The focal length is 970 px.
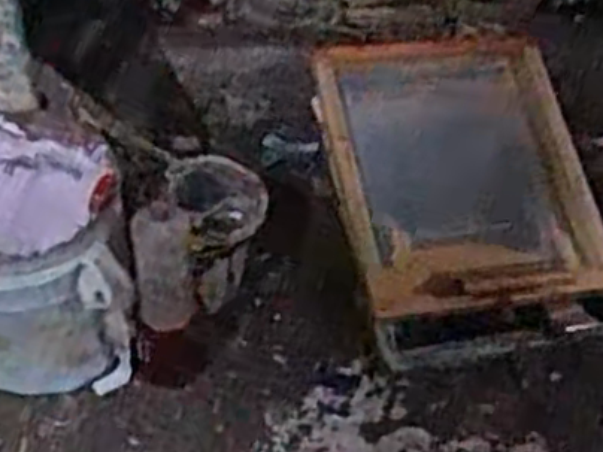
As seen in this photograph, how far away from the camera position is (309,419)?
5.092 ft

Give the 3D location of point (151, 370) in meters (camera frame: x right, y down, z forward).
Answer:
(-0.241, 0.233, 1.568)

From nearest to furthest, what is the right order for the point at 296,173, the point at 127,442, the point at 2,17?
the point at 2,17 → the point at 127,442 → the point at 296,173

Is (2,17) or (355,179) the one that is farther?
(355,179)

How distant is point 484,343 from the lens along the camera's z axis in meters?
1.62

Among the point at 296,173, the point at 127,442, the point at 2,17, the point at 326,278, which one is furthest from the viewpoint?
the point at 296,173

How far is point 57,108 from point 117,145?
0.12m

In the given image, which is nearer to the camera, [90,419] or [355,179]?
[90,419]

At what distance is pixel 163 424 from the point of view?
1.52 meters

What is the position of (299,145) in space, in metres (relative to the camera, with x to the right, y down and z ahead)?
(-0.004, -0.155, 1.864)

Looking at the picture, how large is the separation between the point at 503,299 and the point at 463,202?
22.0 centimetres

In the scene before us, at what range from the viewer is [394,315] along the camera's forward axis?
5.412 ft

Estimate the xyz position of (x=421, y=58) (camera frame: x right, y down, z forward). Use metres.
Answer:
(0.230, -0.319, 1.836)

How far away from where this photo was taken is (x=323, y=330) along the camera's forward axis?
5.364 feet

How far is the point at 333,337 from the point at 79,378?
416mm

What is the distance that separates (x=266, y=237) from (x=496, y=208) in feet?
1.39

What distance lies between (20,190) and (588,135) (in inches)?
50.99

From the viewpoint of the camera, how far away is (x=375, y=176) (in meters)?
1.81

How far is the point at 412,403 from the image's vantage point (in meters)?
1.58

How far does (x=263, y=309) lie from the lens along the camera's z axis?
5.372 feet

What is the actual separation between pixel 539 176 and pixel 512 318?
298 millimetres

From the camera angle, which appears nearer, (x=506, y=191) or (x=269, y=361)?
(x=269, y=361)

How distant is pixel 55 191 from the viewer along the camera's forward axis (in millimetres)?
1524
